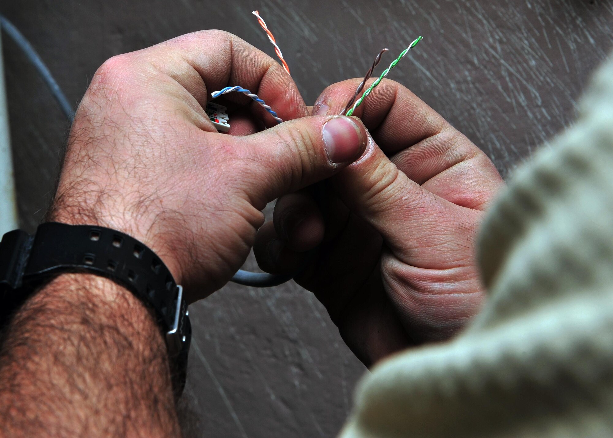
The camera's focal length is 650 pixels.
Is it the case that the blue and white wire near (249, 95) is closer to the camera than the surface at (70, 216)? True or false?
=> False
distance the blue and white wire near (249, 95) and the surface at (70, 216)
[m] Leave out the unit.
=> 0.084
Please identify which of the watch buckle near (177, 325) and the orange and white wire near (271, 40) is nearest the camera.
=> watch buckle
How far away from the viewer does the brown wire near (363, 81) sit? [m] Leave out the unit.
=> 0.245
